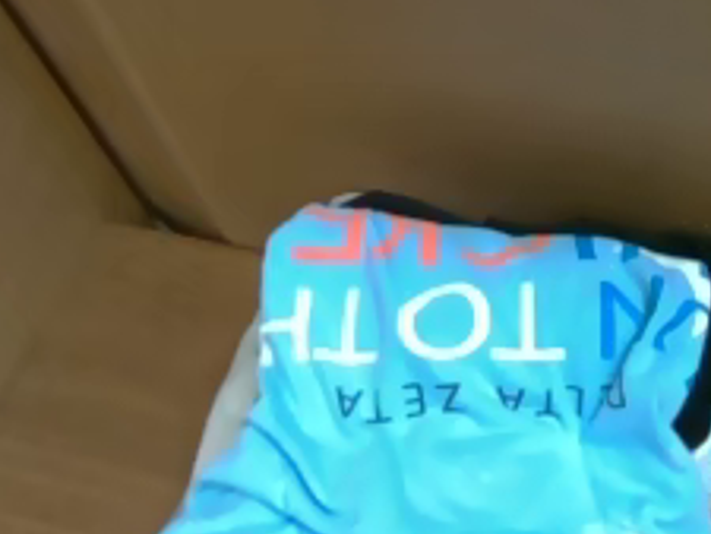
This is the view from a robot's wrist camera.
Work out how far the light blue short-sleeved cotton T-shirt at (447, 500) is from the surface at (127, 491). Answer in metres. They're about 0.263 metres apart.
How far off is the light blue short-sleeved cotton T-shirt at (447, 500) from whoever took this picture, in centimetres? Maybe 39.4 centimetres.
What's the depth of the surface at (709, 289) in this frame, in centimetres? Roughly 41.1 centimetres.
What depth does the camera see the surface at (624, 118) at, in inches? Maybe 16.8 inches.
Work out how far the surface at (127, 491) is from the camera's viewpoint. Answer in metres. 0.598 metres, roughly.
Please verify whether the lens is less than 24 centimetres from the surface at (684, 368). no
